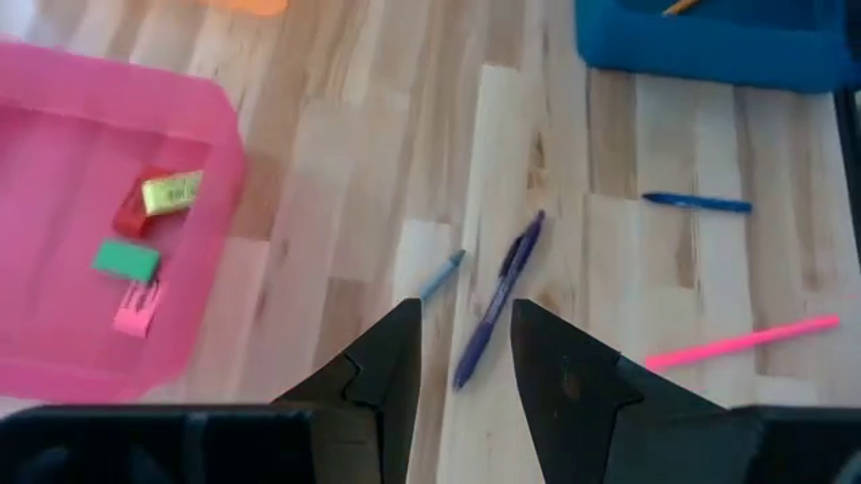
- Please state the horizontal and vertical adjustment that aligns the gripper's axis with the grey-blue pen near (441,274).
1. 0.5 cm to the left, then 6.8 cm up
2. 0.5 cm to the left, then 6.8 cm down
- 2
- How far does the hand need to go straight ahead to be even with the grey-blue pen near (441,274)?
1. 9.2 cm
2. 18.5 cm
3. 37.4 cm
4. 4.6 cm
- 2
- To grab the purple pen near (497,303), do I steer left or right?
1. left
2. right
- 2
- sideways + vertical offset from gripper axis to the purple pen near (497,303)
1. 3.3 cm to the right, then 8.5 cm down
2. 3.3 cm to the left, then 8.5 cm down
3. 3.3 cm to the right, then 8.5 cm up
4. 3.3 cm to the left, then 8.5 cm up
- 1
